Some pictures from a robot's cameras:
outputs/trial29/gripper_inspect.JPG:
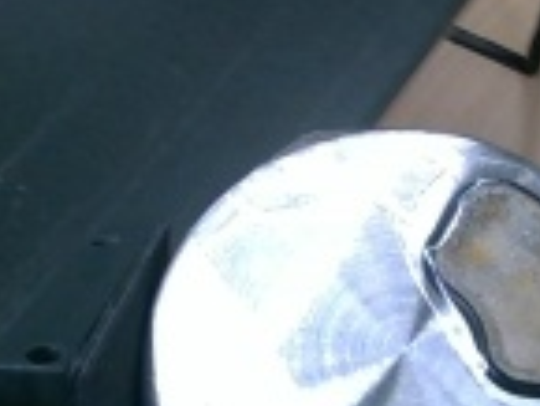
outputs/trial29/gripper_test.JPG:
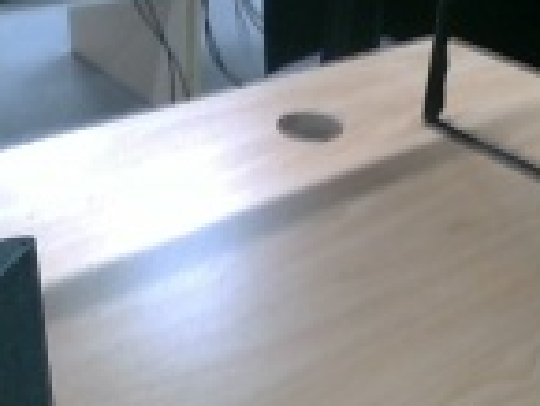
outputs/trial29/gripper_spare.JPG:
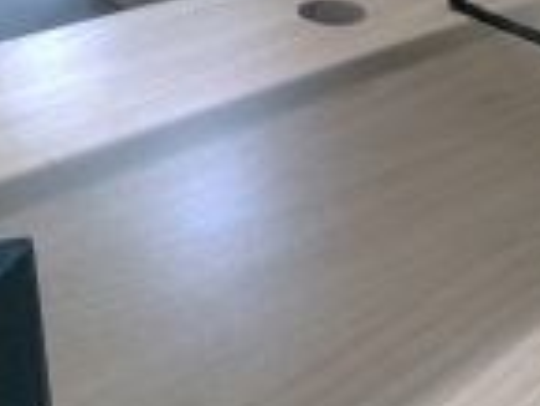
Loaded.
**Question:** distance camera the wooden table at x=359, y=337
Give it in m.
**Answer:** 0.386 metres

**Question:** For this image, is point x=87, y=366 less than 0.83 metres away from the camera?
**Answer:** yep

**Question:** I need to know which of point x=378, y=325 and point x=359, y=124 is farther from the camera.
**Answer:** point x=359, y=124

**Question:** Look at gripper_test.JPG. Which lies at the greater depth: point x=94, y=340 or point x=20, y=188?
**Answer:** point x=20, y=188

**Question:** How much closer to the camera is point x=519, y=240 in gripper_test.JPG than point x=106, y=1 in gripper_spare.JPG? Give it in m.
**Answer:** 1.928 metres

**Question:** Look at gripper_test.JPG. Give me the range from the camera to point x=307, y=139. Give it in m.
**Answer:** 0.753 metres

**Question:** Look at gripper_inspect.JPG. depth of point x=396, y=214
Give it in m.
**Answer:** 0.091 metres

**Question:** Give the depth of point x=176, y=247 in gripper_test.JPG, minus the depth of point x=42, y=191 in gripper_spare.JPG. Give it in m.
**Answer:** 0.084 metres

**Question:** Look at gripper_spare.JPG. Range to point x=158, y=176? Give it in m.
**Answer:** 0.507 metres

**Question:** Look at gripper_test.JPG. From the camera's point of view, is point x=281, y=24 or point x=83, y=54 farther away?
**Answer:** point x=83, y=54

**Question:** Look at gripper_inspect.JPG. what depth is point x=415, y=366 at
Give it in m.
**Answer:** 0.083 metres

